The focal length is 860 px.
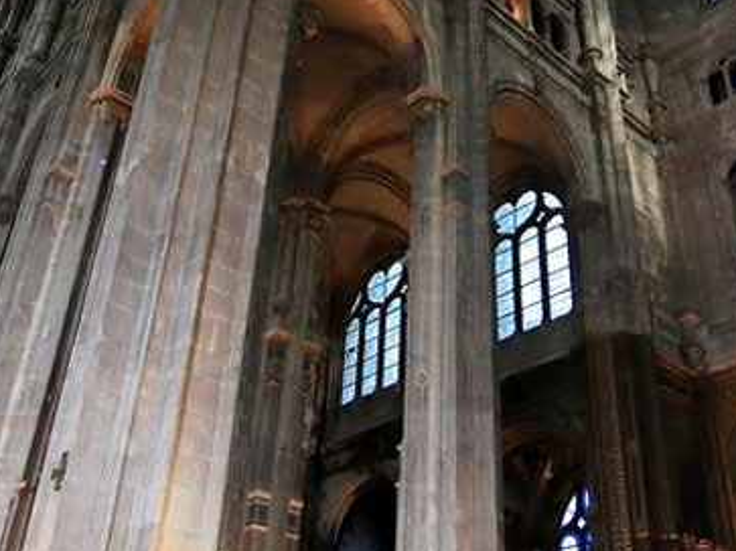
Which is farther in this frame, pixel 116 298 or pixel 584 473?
pixel 584 473

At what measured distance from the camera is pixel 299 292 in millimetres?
16062

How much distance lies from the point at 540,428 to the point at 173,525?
9.69 m

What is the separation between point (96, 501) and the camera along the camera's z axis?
734cm

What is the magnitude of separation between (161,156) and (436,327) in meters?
4.08

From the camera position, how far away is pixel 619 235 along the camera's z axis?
15.1m

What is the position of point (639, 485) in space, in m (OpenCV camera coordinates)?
(4.02, 3.09, 12.60)

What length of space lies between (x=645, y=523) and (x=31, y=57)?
46.4ft

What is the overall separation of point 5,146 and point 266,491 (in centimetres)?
841

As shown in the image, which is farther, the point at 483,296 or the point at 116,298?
the point at 483,296

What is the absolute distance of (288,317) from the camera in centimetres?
1570

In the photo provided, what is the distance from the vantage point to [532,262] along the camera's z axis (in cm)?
1773

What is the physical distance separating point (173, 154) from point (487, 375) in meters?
4.72

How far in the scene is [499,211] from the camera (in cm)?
1890

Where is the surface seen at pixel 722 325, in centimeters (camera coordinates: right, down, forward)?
(643, 89, 1533)

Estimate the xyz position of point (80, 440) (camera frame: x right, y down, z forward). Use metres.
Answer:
(-2.50, 1.44, 7.61)

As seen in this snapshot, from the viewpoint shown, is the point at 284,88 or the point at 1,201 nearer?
the point at 284,88

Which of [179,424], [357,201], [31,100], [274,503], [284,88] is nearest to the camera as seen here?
[179,424]

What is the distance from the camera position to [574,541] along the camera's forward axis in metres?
17.2

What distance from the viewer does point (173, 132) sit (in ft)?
29.6

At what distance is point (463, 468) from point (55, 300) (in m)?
5.70

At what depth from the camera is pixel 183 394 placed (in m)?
7.68

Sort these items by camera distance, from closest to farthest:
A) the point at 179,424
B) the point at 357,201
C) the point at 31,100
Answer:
1. the point at 179,424
2. the point at 31,100
3. the point at 357,201
